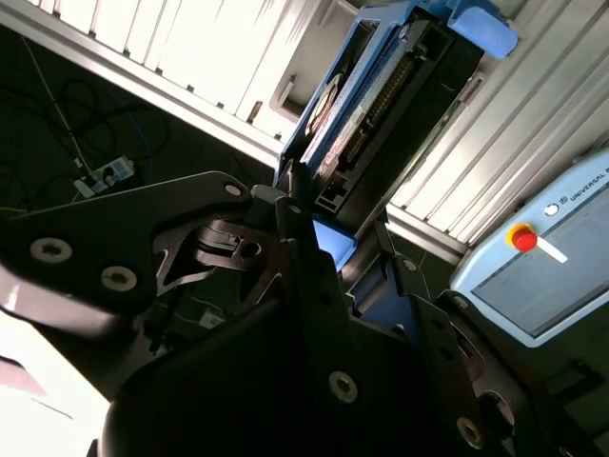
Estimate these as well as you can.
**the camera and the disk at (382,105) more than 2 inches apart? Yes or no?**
Yes

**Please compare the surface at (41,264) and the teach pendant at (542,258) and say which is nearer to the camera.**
I'd say the surface at (41,264).

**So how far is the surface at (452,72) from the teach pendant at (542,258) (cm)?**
Somewhere around 50.9 centimetres.

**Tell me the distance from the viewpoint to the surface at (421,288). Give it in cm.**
Around 11.5 centimetres.

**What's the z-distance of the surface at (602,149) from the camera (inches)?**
The camera is 17.9 inches from the surface at (602,149).

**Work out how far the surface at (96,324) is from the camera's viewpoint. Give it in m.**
Its depth is about 0.063 metres.

